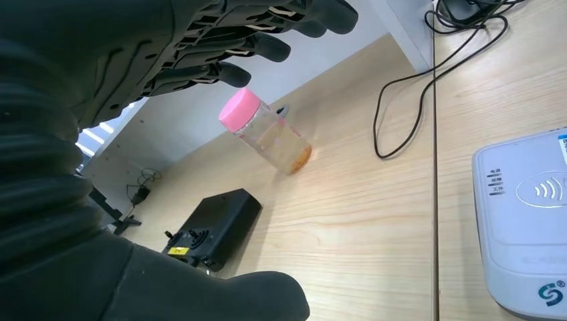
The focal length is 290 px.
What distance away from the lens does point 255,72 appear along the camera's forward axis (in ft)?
2.244

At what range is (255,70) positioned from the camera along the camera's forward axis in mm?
679
